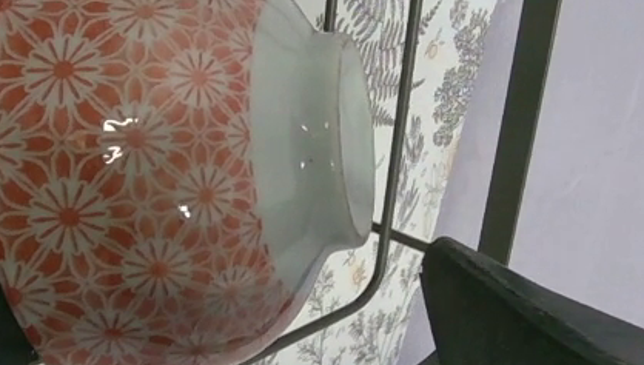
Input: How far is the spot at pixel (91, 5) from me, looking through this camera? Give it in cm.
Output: 10.7 cm
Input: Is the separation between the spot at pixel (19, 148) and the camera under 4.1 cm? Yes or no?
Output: no
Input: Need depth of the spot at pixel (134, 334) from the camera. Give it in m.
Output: 0.116 m
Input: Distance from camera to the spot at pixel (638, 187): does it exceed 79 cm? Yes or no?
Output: no
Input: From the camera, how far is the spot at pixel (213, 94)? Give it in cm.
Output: 11.2 cm
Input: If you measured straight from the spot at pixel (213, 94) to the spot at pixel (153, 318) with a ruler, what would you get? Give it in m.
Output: 0.041 m
